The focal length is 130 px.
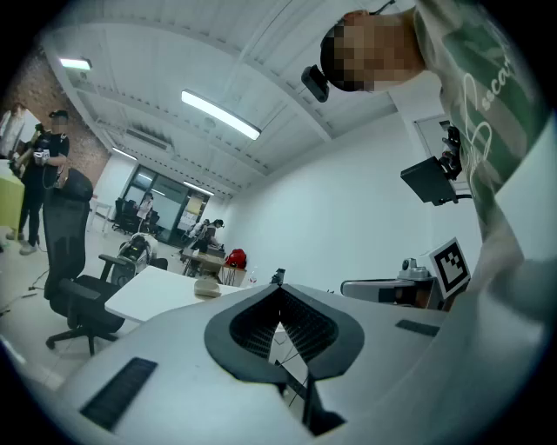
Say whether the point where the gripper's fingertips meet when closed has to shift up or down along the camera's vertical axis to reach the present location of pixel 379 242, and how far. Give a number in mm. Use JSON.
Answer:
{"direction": "down", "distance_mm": 94}

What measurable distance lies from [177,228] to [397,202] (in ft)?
18.460

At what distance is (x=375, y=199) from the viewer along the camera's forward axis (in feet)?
3.066

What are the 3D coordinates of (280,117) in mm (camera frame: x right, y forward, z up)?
(25, 1680, 1573)

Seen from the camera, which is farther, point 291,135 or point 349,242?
point 291,135

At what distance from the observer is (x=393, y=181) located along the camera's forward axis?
2.772 feet

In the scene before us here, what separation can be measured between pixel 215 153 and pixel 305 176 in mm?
2505

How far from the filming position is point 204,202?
4.465m

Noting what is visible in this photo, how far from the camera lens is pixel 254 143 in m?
2.341

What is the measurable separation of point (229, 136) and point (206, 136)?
485 millimetres

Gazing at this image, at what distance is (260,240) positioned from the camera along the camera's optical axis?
2.102 metres

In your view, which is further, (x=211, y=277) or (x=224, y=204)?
(x=224, y=204)

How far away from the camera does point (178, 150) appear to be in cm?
299.3

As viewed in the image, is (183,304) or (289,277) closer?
(183,304)

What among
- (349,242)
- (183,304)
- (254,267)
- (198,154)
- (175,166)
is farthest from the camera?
(175,166)

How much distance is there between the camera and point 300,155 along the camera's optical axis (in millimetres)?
2216

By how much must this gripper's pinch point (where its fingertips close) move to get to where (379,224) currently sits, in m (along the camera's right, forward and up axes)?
(0.742, 0.735, 0.035)

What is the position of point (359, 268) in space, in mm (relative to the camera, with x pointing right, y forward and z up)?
(585, 852, -344)

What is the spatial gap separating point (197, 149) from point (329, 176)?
130.95 inches

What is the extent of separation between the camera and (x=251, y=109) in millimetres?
1618

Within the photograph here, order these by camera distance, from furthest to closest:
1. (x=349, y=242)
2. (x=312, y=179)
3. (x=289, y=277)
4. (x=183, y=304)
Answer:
(x=312, y=179) → (x=289, y=277) → (x=349, y=242) → (x=183, y=304)

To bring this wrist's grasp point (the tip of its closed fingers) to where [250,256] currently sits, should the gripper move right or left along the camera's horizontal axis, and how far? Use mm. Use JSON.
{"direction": "left", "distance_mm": 491}

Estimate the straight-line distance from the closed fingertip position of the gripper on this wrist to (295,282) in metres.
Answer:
1.279

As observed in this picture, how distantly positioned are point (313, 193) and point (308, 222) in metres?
0.382

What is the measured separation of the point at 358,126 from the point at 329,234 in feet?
5.223

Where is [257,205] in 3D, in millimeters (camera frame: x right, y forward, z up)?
(-469, 2799, 360)

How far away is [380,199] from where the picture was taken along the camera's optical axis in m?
0.898
